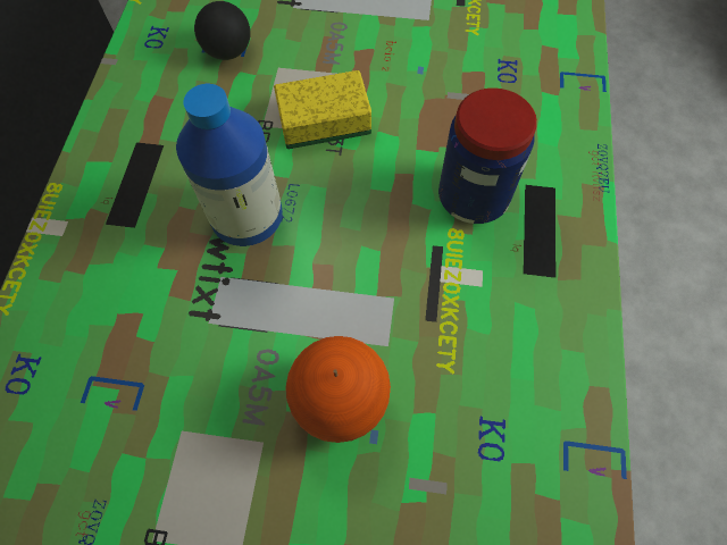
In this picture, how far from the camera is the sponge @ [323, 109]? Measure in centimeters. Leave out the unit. 55.7
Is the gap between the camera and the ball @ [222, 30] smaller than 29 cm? No.
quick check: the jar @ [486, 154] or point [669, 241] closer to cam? jar @ [486, 154]
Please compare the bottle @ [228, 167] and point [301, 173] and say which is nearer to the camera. bottle @ [228, 167]
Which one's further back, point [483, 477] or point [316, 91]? point [316, 91]
